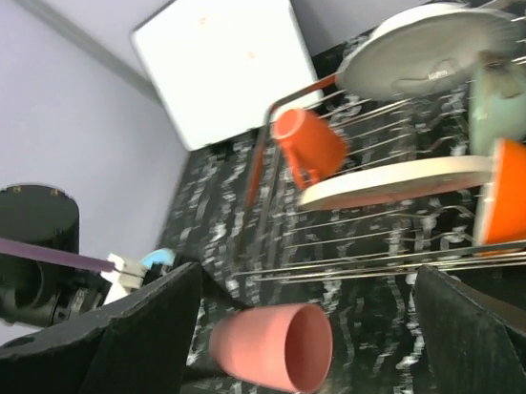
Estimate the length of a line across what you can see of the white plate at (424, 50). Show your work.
Actual size ≈ 18.0 cm
Edges: (343, 62), (521, 34)
Size in the image = sqrt((521 - 343)^2 + (62 - 34)^2) = 180 px
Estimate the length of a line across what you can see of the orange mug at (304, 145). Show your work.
Actual size ≈ 8.5 cm
Edges: (285, 155), (333, 131)
Size in the image = sqrt((333 - 285)^2 + (155 - 131)^2) = 54 px
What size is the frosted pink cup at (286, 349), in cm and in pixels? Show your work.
Actual size ≈ 11.8 cm
Edges: (210, 349), (331, 349)
Size in the image = 331 - 210 = 121 px
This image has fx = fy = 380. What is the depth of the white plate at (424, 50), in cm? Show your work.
Distance = focal length * actual size / size in the image = 380 * 18.0 / 180 = 38.0 cm
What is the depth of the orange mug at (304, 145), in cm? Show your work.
Distance = focal length * actual size / size in the image = 380 * 8.5 / 54 = 59.8 cm
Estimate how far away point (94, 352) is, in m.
0.076
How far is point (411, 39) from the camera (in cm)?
37.9
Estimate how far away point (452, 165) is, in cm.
29.8
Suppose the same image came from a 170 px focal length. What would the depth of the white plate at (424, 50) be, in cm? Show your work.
Distance = focal length * actual size / size in the image = 170 * 18.0 / 180 = 17.0 cm
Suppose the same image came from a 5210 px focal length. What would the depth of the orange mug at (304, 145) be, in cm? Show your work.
Distance = focal length * actual size / size in the image = 5210 * 8.5 / 54 = 820.1 cm
